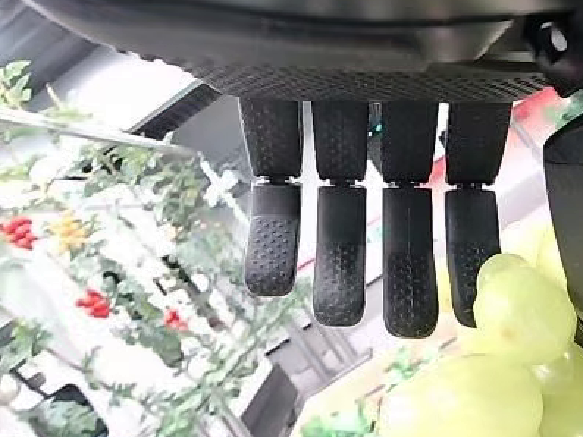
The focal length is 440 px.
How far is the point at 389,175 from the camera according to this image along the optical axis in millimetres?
139

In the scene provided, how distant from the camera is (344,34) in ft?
0.182

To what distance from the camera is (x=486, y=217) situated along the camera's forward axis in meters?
0.134

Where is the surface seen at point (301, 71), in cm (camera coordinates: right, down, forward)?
(0.2, -2.5, 7.8)

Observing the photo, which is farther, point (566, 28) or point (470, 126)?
point (470, 126)

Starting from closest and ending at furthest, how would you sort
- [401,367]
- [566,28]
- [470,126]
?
[566,28] < [470,126] < [401,367]

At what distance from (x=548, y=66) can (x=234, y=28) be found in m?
0.043

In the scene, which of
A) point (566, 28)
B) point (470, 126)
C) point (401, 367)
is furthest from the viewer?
point (401, 367)

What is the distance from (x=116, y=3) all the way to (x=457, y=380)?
84mm

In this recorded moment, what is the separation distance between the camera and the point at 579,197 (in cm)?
6.8

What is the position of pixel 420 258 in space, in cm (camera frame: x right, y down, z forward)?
(4.0, 1.2, 13.3)

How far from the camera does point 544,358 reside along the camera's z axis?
0.278ft

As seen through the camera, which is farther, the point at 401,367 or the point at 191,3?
the point at 401,367

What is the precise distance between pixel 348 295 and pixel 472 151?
5.8cm

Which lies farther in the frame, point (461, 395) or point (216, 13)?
point (461, 395)

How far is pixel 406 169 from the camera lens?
136mm

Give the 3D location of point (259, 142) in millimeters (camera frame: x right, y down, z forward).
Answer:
(-9, -22, 132)

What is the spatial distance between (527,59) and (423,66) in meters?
0.018

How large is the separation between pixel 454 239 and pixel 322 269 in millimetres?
43

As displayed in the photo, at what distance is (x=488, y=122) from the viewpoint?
0.401 feet

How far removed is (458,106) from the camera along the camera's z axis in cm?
11.9

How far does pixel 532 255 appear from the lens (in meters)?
0.114
